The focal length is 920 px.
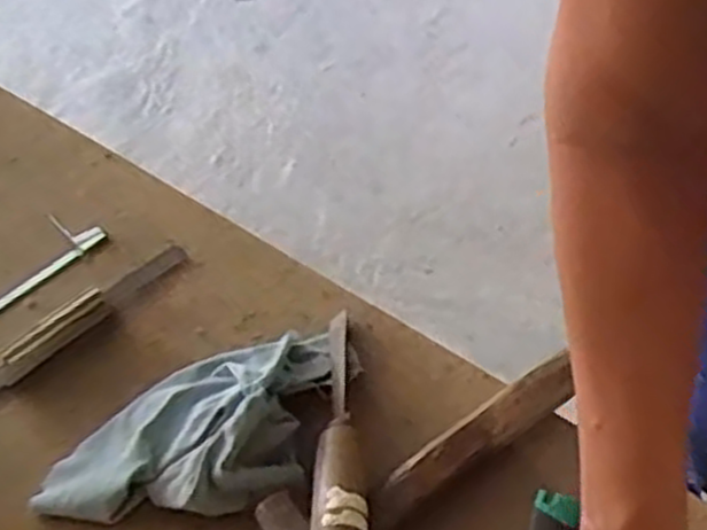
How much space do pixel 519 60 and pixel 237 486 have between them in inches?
50.94

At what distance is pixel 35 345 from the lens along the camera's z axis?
0.735 m

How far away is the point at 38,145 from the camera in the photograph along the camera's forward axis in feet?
2.980

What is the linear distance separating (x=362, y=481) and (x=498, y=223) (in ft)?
3.195

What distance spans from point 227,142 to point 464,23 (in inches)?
21.17

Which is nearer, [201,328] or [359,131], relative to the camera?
[201,328]

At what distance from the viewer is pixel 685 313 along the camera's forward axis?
1.264ft

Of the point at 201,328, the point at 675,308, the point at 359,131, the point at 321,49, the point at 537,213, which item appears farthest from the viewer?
the point at 321,49

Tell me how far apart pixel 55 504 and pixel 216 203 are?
99.2cm

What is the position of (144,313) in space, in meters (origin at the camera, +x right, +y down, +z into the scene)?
(-0.170, 0.040, 0.762)

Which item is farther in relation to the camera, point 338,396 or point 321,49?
point 321,49

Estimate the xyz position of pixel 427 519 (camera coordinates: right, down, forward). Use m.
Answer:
(0.048, 0.165, 0.595)

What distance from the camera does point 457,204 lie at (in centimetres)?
155.7

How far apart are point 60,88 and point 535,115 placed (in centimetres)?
91.3

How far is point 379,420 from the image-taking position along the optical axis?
0.658m

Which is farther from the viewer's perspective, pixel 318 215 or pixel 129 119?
pixel 129 119

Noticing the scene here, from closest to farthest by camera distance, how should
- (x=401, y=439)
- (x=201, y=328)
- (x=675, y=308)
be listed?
(x=675, y=308), (x=401, y=439), (x=201, y=328)

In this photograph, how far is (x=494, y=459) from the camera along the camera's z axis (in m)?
0.616

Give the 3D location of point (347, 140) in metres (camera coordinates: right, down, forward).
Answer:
(-0.011, -0.227, 1.672)

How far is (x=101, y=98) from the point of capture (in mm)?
1806

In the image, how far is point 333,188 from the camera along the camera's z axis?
5.249ft

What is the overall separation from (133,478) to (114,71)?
1371 mm

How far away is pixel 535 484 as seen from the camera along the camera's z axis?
60.7 centimetres
